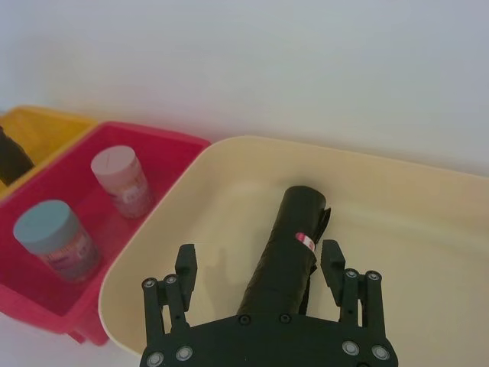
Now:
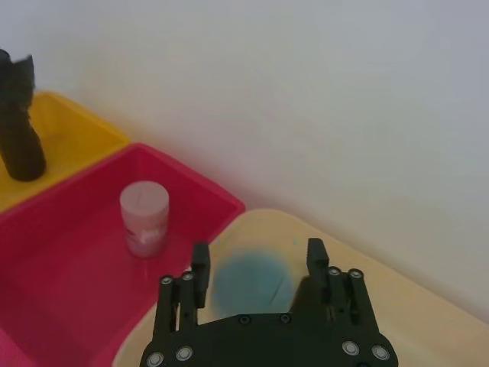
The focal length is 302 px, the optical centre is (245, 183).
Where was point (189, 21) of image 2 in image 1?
out of view
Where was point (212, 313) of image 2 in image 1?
[200, 241]
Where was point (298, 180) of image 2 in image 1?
[241, 101]
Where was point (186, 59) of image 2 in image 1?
[109, 32]
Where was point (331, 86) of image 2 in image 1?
out of view
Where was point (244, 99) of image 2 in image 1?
[166, 46]
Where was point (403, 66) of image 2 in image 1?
out of view
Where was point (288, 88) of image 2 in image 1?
[192, 15]
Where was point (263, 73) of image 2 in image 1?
[168, 12]
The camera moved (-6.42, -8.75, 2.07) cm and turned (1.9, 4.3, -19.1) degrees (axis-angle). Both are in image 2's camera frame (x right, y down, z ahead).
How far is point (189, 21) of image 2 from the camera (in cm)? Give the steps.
Same point in image 1: out of view, so can't triangulate
Depth ≈ 33.9 cm
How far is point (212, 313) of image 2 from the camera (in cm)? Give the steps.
Same point in image 1: (200, 241)
Lens distortion: small
With the camera's turn undone = (200, 241) rotated by (-1.9, -4.3, 19.1) degrees = (158, 230)
Parallax in y = 230 - 313 = -83 px
Pixels from centre = 230 - 183 = 47 px
Depth = (focal length × move down - pixels from centre × move ahead) / parallax = (302 × (-8.75) - 47 × 2.07) / (-83) = (-2642.5 - 97.29) / (-83) = -2739.79 / (-83) = 33.0 cm
